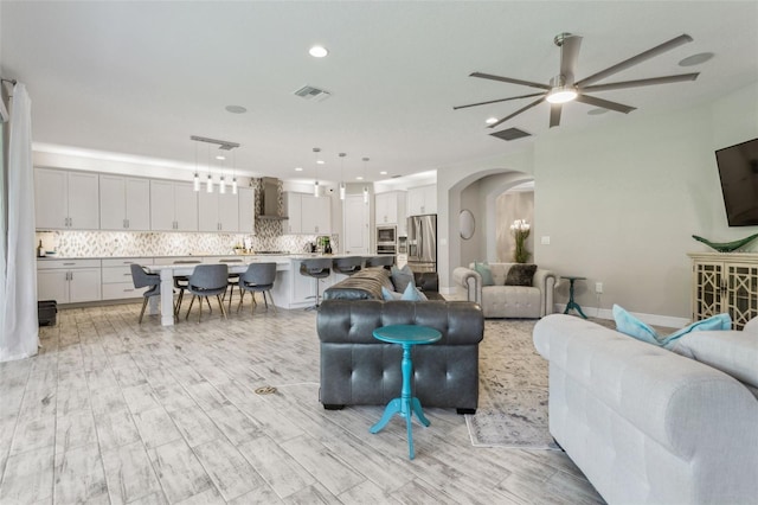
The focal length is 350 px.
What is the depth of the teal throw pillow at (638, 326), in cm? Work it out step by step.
Edges: (611, 310), (661, 344)
Real span ≈ 26.6 cm
Apparent span = √((661 − 611)² + (344 − 310)²) = 60 px
Distance = focal length × real span ÷ apparent span = 350 × 26.6 ÷ 60 = 155.2 cm
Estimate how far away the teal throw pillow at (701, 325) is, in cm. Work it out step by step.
Edges: (662, 340), (731, 322)
Real span ≈ 29.8 cm
Apparent span = √((731 − 662)² + (340 − 322)²) = 71 px
Distance = focal length × real span ÷ apparent span = 350 × 29.8 ÷ 71 = 146.9 cm
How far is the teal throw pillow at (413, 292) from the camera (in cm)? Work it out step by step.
Edges: (401, 298), (427, 298)
Real span ≈ 19.3 cm
Apparent span = 427 − 401 = 26 px
Distance = focal length × real span ÷ apparent span = 350 × 19.3 ÷ 26 = 259.8 cm
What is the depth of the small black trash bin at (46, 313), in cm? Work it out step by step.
Edges: (47, 300), (47, 326)
Real span ≈ 36.6 cm
Apparent span = 326 − 300 = 26 px
Distance = focal length × real span ÷ apparent span = 350 × 36.6 ÷ 26 = 492.7 cm
